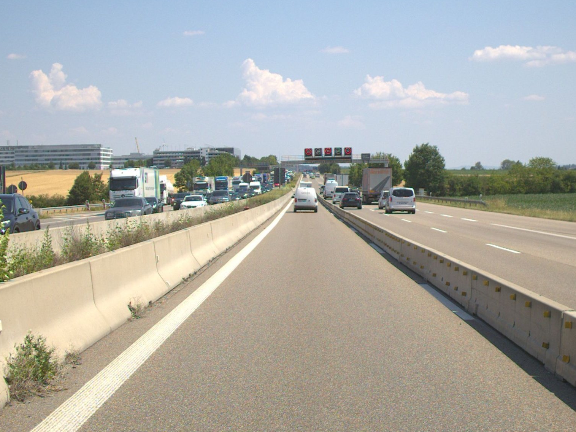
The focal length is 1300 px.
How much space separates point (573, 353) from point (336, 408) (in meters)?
2.40

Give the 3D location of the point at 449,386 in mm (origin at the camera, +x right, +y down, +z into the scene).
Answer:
(1295, 1362, 10432)

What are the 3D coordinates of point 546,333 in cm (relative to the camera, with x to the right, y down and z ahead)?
(240, 108, 1204)

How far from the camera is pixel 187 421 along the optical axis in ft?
28.9

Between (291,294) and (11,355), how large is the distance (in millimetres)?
10276

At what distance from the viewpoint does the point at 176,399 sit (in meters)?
9.88

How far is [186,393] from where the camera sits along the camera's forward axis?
1006 cm

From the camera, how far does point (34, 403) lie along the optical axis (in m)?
9.43

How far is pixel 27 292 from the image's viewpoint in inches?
418

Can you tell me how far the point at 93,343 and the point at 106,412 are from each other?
3.54 meters

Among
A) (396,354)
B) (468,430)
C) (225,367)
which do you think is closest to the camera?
(468,430)

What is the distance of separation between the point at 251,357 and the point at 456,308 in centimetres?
588

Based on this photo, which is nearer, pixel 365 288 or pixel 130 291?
pixel 130 291

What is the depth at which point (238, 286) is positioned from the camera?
859 inches

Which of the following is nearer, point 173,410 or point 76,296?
point 173,410

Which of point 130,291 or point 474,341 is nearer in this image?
point 474,341

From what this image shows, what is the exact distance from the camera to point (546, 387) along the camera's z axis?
10419 millimetres

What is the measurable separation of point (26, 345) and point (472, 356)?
4366 mm

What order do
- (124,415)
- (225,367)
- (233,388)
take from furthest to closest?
(225,367) → (233,388) → (124,415)

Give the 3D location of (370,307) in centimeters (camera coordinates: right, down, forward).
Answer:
(113, 125, 1794)

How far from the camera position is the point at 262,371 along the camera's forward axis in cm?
1127

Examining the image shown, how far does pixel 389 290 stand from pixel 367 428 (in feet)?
40.1

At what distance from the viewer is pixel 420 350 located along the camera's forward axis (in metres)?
12.8
